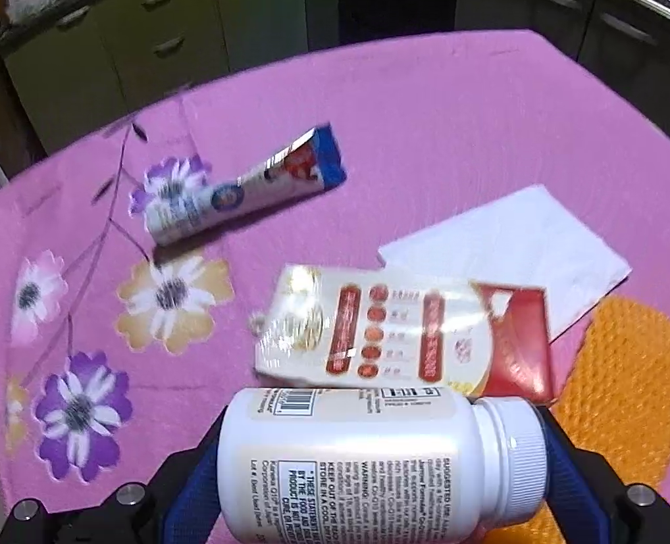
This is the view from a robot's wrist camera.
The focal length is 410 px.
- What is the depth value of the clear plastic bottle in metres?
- I'd need a view that shows the clear plastic bottle, and this one doesn't.
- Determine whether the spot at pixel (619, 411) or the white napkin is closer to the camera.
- The spot at pixel (619, 411).
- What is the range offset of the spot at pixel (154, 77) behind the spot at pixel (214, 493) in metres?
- That's about 1.334 metres.
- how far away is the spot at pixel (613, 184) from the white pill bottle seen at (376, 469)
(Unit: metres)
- My estimate is 0.283 metres.
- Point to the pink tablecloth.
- (455, 140)
